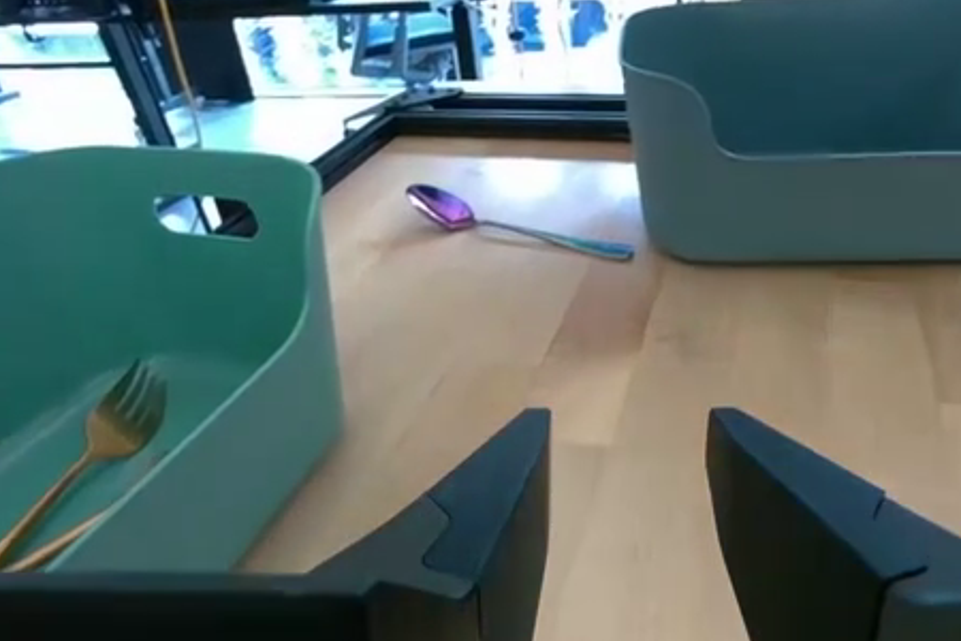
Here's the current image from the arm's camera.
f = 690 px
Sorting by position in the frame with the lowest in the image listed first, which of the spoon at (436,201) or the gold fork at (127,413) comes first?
the gold fork
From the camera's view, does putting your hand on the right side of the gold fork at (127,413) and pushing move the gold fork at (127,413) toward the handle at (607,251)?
no
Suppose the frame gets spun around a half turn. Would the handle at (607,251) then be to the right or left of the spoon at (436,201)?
left
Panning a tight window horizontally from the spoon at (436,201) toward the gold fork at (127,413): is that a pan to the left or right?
left
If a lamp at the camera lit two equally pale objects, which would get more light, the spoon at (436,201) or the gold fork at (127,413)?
the gold fork
